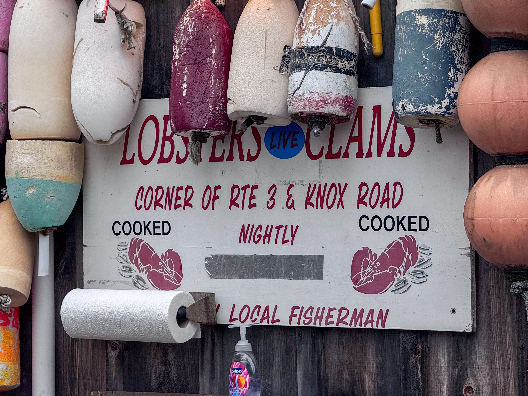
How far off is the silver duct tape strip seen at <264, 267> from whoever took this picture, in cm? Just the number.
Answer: 197.3
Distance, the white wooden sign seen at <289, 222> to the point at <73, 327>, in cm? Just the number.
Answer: 49.9
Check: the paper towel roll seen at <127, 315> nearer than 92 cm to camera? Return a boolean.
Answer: false
